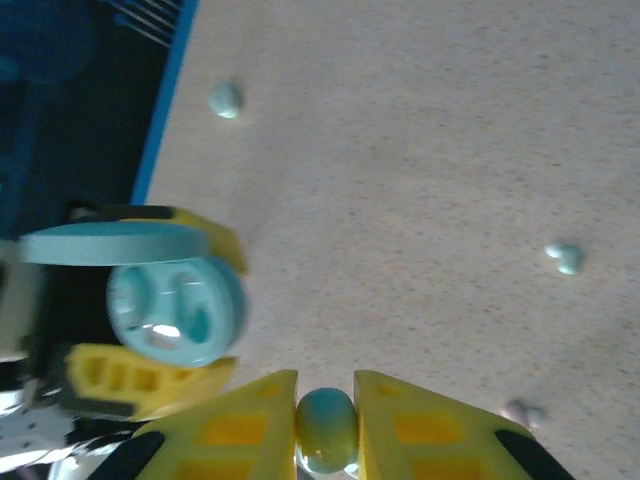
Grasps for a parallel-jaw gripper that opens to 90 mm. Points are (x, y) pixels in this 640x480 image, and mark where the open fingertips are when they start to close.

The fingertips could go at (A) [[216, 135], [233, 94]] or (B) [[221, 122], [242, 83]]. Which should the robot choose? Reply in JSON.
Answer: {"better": "B", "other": "finger_hits_object"}

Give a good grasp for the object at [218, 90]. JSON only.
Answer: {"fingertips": [[221, 123], [239, 81]]}

